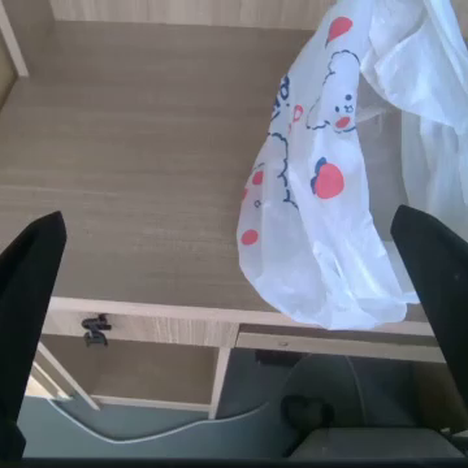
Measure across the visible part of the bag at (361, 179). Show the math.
Physical size ≈ 24.8 cm
Edge pixels: (315, 33), (405, 314)
Size in pixels = √((405 - 315)² + (314 - 33)²) = 295 px
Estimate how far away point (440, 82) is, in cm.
43.7
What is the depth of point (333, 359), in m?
1.116
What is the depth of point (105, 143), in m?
0.531
